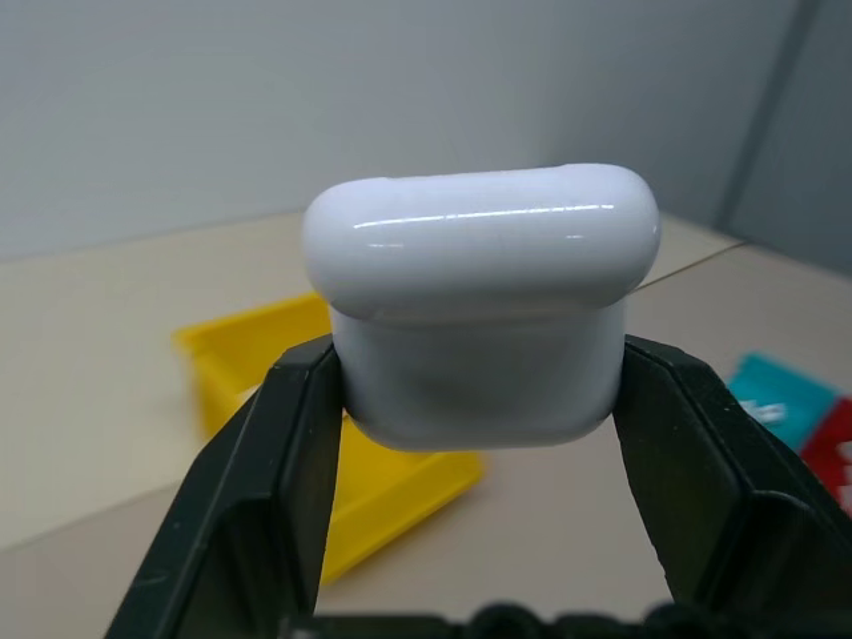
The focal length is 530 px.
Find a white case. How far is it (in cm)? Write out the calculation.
Position in the image: (479, 306)
Edge pixels: (332, 321), (621, 300)
Apparent span = √((621 - 332)² + (321 - 300)²) = 290 px
Actual span ≈ 4.4 cm
Distance from the camera = focal length × actual span / apparent span = 530 × 4.4 / 290 = 8.0 cm
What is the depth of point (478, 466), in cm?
29.6
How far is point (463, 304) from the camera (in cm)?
7.3
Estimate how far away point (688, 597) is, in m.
0.069
